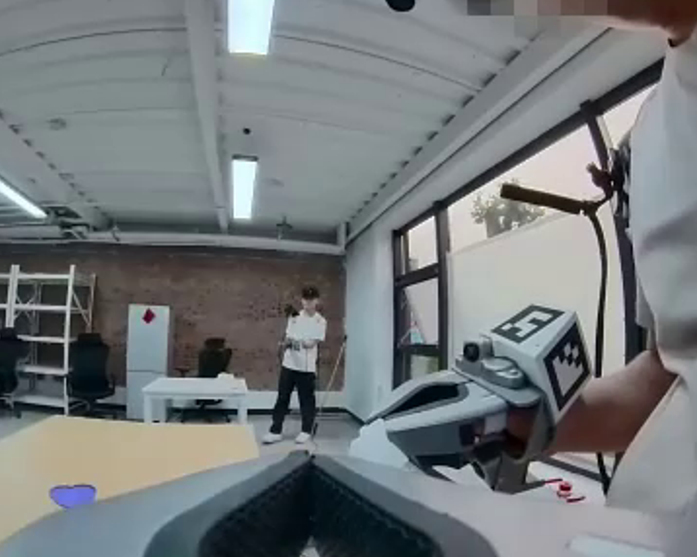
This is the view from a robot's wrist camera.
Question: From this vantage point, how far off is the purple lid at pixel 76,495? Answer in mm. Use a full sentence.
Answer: The estimated depth of the purple lid at pixel 76,495 from the camera is 389 mm.

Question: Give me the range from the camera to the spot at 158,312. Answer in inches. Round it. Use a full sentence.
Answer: The camera is separated from the spot at 158,312 by 131 in.

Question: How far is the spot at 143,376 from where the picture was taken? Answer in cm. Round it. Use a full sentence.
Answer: The range from the camera to the spot at 143,376 is 310 cm.

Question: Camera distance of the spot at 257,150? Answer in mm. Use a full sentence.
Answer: Along the camera's viewing axis, the spot at 257,150 is 2725 mm out.

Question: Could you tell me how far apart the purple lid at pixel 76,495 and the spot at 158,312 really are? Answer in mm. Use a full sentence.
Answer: The purple lid at pixel 76,495 and the spot at 158,312 sit about 3483 mm from each other.

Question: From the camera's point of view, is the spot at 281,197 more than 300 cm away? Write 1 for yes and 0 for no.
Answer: 1

